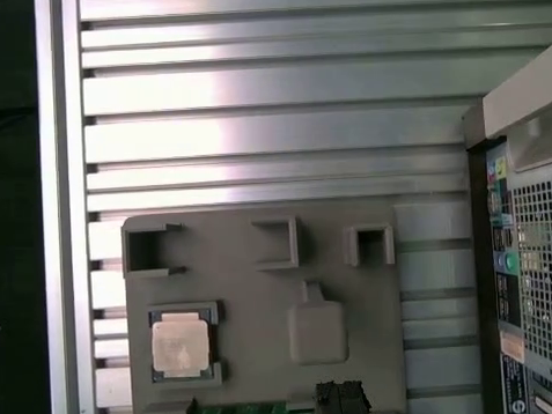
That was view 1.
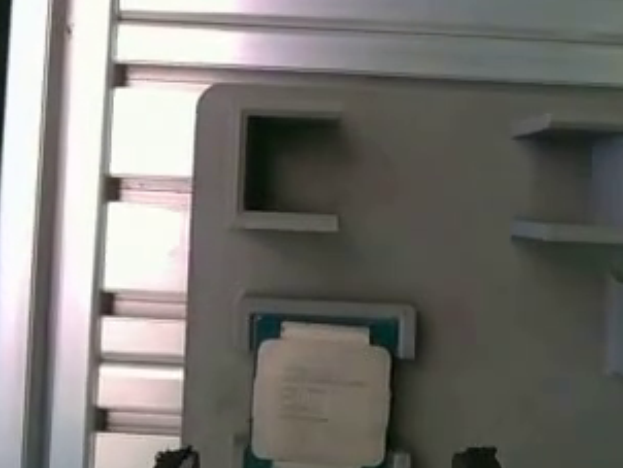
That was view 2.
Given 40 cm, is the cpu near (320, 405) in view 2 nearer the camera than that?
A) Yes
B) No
A)
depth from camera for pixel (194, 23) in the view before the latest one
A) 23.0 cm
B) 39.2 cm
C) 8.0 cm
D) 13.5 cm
B)
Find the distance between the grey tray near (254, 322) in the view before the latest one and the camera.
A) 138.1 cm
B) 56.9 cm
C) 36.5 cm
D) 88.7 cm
C)
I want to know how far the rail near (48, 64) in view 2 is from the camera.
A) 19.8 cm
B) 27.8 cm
B)
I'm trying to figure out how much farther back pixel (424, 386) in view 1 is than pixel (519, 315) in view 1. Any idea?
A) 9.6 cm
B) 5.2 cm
B)
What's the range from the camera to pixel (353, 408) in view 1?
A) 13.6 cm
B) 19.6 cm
A)
